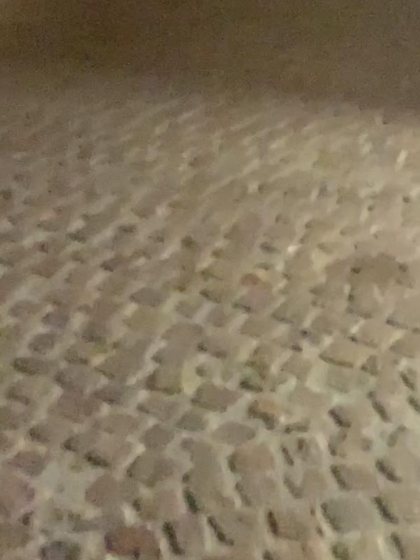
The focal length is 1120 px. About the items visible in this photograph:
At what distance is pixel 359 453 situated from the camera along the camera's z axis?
2144mm

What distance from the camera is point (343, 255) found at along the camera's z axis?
3.00 metres

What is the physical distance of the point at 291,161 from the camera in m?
3.66

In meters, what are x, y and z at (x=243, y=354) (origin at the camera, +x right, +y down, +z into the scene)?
(0.08, 0.17, 2.49)

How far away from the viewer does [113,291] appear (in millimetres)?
2775

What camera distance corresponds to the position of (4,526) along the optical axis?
193 centimetres

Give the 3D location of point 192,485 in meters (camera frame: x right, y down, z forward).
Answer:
(-0.03, 0.38, 2.05)

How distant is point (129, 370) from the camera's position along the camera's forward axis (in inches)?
95.4

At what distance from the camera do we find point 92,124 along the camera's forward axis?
156 inches

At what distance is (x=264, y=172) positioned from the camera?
3.57 metres

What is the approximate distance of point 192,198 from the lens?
3.37 meters
